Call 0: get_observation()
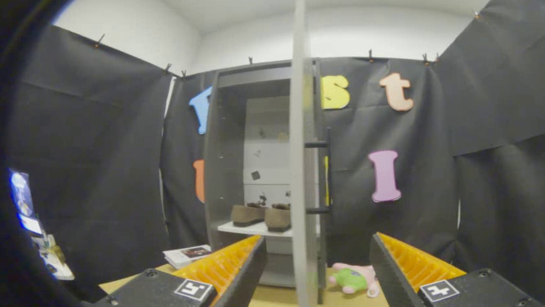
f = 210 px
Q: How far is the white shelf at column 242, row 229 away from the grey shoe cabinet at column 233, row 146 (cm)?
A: about 38.6 cm
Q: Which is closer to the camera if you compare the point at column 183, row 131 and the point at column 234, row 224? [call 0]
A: the point at column 234, row 224
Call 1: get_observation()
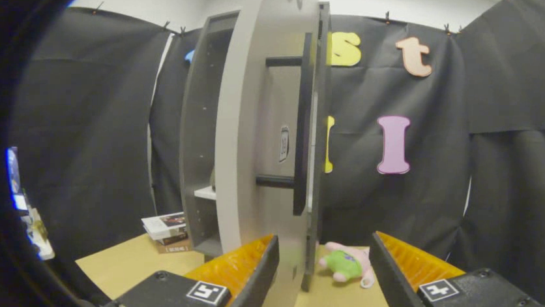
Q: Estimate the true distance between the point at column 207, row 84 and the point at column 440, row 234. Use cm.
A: about 135.2 cm
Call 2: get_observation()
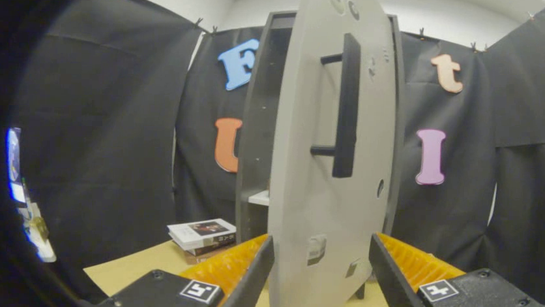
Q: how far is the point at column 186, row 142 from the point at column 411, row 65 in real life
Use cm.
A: about 134.1 cm
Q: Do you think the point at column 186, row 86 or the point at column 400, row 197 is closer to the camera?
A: the point at column 400, row 197
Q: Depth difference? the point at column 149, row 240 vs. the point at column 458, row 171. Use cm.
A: about 15.6 cm
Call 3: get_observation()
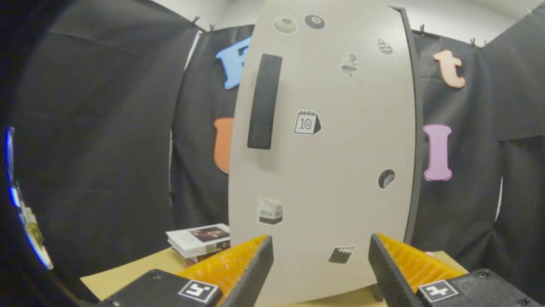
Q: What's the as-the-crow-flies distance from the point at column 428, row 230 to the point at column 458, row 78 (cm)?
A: about 98.6 cm
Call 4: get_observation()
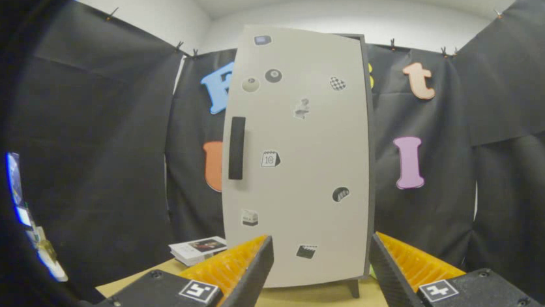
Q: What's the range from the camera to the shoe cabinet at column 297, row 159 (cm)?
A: about 48.3 cm
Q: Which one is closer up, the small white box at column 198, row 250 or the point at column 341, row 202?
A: the point at column 341, row 202
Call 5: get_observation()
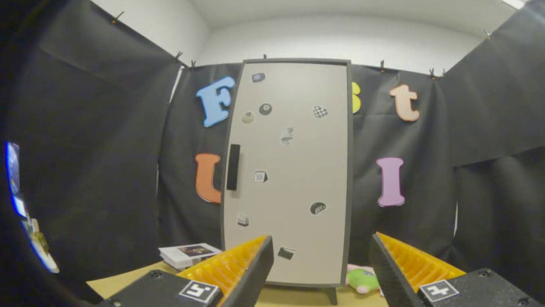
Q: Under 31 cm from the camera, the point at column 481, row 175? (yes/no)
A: no
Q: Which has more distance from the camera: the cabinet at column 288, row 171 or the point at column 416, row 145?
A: the point at column 416, row 145
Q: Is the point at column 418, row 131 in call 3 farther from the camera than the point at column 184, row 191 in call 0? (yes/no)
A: no
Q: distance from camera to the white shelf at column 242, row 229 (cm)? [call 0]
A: about 65.2 cm
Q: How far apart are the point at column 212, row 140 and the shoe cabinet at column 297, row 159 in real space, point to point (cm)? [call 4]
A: about 77.4 cm
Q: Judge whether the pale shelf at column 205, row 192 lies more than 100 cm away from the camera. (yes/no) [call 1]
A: no
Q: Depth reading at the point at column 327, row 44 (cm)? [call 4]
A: about 53.1 cm
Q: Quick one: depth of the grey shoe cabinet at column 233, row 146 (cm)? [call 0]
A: about 87.3 cm
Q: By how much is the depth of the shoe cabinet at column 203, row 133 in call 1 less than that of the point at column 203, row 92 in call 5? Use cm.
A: 68.7 cm
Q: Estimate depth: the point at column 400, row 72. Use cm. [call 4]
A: about 105.1 cm
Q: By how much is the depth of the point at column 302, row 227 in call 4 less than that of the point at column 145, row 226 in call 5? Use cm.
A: 54.4 cm
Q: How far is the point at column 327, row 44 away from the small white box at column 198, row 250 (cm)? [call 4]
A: about 89.3 cm
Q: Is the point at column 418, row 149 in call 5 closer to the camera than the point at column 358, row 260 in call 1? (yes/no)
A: no
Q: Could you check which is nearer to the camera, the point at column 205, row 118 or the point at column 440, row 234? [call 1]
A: the point at column 205, row 118
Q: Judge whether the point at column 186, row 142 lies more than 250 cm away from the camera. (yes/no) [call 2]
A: no
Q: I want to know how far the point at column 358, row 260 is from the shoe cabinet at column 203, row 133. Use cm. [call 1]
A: about 65.9 cm
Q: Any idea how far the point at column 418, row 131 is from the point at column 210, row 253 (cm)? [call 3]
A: about 68.8 cm
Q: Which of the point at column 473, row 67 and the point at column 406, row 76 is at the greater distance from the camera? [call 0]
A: the point at column 406, row 76
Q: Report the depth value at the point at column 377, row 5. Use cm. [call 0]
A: about 156.1 cm
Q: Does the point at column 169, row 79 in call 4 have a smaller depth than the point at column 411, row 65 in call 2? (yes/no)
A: no
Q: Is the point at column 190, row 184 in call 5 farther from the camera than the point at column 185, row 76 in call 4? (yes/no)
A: no
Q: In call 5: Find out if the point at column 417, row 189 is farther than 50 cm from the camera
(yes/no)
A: yes
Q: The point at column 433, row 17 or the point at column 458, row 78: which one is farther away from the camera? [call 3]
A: the point at column 433, row 17
